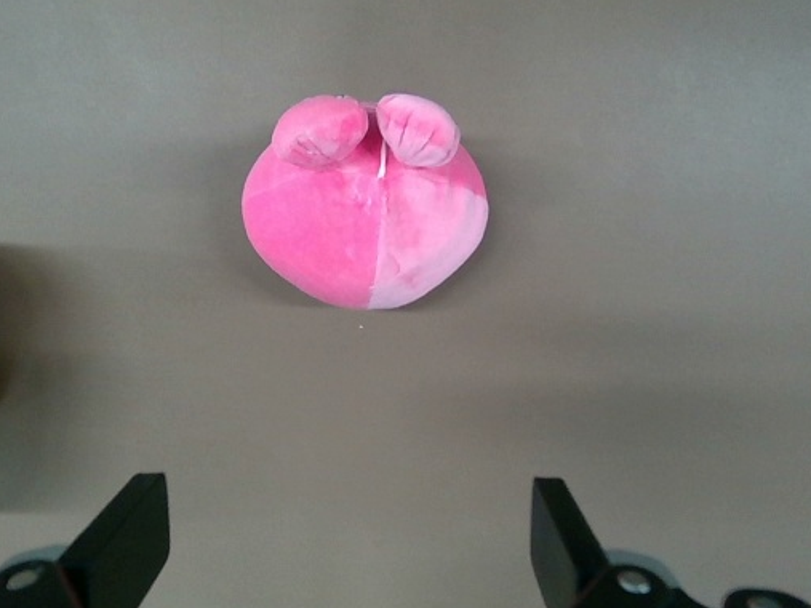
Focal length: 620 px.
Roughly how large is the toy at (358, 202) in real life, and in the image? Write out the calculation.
Actual size ≈ 18.3 cm
Edge pixels: (242, 205), (486, 200)
Apparent size = sqrt((486 - 242)^2 + (205 - 200)^2) = 244 px
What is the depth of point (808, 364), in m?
0.58
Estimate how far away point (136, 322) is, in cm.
55.9
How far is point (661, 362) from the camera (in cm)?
57.8
